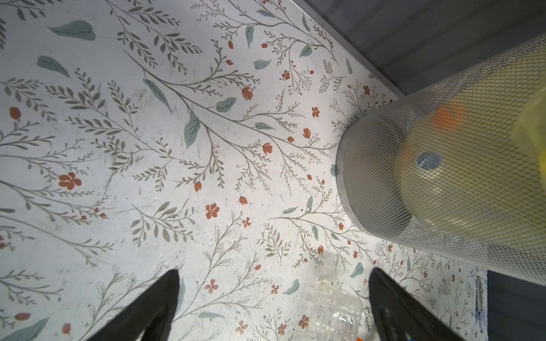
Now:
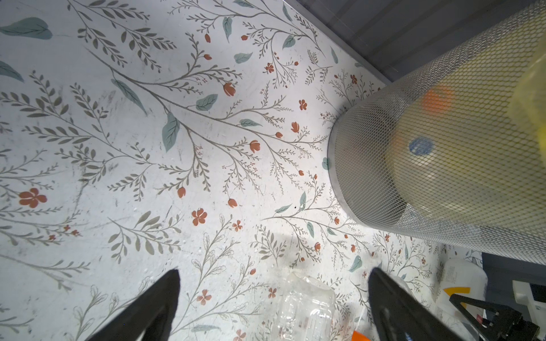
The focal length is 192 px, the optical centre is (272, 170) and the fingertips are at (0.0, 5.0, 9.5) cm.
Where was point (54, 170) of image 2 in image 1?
[89, 158]
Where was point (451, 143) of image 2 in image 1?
[457, 160]
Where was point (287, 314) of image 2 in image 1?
[287, 311]
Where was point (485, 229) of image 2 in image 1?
[486, 246]
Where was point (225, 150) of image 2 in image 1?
[240, 150]
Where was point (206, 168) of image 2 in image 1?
[221, 166]
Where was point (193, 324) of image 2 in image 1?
[200, 310]
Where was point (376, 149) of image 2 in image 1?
[384, 160]
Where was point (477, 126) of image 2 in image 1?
[483, 145]
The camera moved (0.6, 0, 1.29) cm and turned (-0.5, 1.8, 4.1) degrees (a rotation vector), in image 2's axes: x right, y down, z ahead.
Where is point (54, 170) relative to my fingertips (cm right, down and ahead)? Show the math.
In image 1: (89, 158)
Lens distortion: small
With the camera's turn undone = (89, 158) rotated by (0.5, -1.8, -4.1) degrees = (77, 170)
Parallax in x = 77 - 54 = 23 px
Pixels from centre = 77 - 272 = -195 px
Depth = (focal length · move right - pixels from centre · move ahead) / parallax = (192 · 0.6 - (-195) · 1.29) / 23 = (115.2 - (-251.55)) / 23 = 366.75 / 23 = 15.9 cm
Right of the camera = (x - centre x) · depth / focal length = (54 - 272) · 15.9 / 192 = -18.1 cm
Down from the camera = (y - centre y) · depth / focal length = (170 - 170) · 15.9 / 192 = 0.0 cm
Offset = (right, down, depth) - fingertips = (-18.1, 0.0, 15.9) - (0.0, 5.0, 9.5) = (-18.1, -5.0, 6.4) cm
Between the fingers? no
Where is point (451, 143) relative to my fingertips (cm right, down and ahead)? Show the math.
In image 1: (457, 160)
Lens distortion: small
With the camera's turn undone = (457, 160) rotated by (0.5, -1.8, -4.1) degrees = (445, 146)
Parallax in x = 445 - 451 = -6 px, too small to triangulate
Estimated depth ≈ 18.2 cm
Right of the camera ≈ 17.1 cm
Down from the camera ≈ -2.4 cm
Offset = (right, down, depth) - fingertips = (17.1, -2.4, 18.2) - (0.0, 5.0, 9.5) = (17.1, -7.4, 8.7) cm
Between the fingers? no
